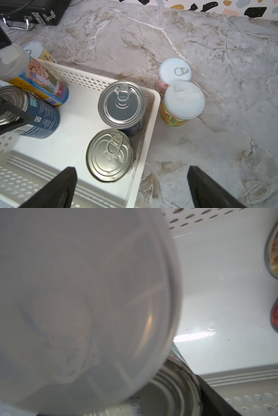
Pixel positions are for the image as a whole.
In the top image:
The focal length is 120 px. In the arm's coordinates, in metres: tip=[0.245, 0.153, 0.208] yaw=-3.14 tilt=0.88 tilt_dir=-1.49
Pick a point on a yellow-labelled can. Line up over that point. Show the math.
Yellow-labelled can: pixel (39, 82)
Going straight down, the gripper lands at: (139, 166)
Gap right in the image ≈ -0.212 m
Gap up in the image ≈ 0.148 m
Image right, in the arm's axes = (cos(yaw), sin(yaw)) = (cos(-3.14), sin(-3.14)) = (-1.000, -0.002)
Image up, in the arm's axes = (-sin(yaw), cos(yaw)) = (0.002, -1.000)
Move = gap right × image right + gap up × image up = -0.212 × (-1.000, -0.002) + 0.148 × (0.002, -1.000) = (0.212, -0.148) m
New position = tip + move = (0.245, 0.153) + (0.212, -0.148) = (0.457, 0.005) m
Distance to move = √(0.212² + (-0.148)²) = 0.259 m
Lined up before the move (within 0.02 m)? 0.259 ≥ 0.02, so no
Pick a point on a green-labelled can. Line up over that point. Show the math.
Green-labelled can: pixel (184, 102)
Going straight down, the gripper lands at: (139, 166)
Gap right in the image ≈ 0.088 m
Gap up in the image ≈ 0.105 m
Image right, in the arm's axes = (cos(yaw), sin(yaw)) = (cos(-3.14), sin(-3.14)) = (-1.000, -0.002)
Image up, in the arm's axes = (-sin(yaw), cos(yaw)) = (0.002, -1.000)
Move = gap right × image right + gap up × image up = 0.088 × (-1.000, -0.002) + 0.105 × (0.002, -1.000) = (-0.088, -0.105) m
New position = tip + move = (0.245, 0.153) + (-0.088, -0.105) = (0.157, 0.048) m
Distance to move = √((-0.088)² + (-0.105)²) = 0.137 m
Lined up before the move (within 0.02 m)? 0.137 ≥ 0.02, so no
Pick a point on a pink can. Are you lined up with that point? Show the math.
Pink can: pixel (174, 73)
Going straight down, the gripper lands at: (139, 166)
Gap right in the image ≈ 0.086 m
Gap up in the image ≈ 0.187 m
Image right, in the arm's axes = (cos(yaw), sin(yaw)) = (cos(-3.14), sin(-3.14)) = (-1.000, -0.002)
Image up, in the arm's axes = (-sin(yaw), cos(yaw)) = (0.002, -1.000)
Move = gap right × image right + gap up × image up = 0.086 × (-1.000, -0.002) + 0.187 × (0.002, -1.000) = (-0.086, -0.187) m
New position = tip + move = (0.245, 0.153) + (-0.086, -0.187) = (0.159, -0.034) m
Distance to move = √((-0.086)² + (-0.187)²) = 0.206 m
Lined up (within 0.02 m)? 0.206 ≥ 0.02, so no
